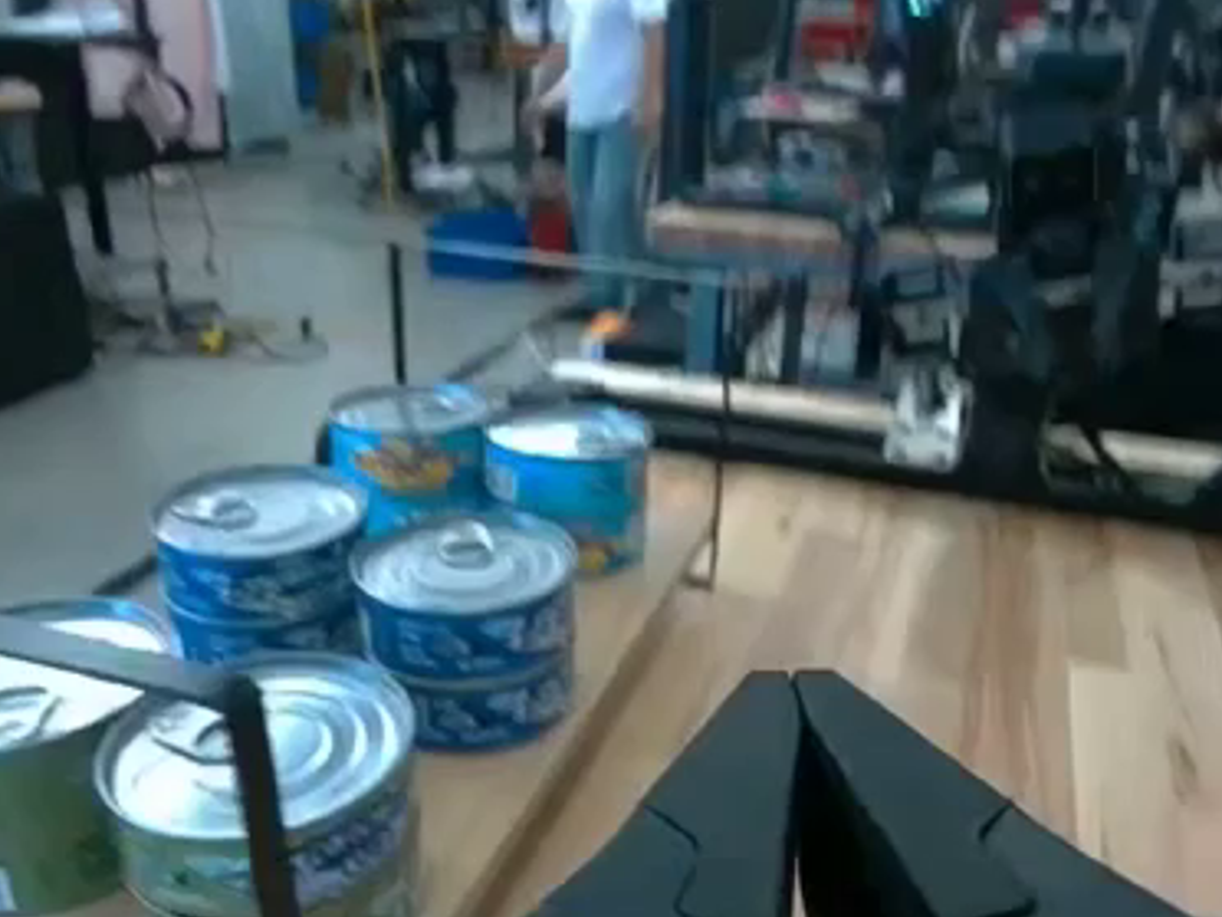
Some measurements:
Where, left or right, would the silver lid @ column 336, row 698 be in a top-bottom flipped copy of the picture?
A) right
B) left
B)
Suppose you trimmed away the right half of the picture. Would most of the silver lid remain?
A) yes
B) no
A)
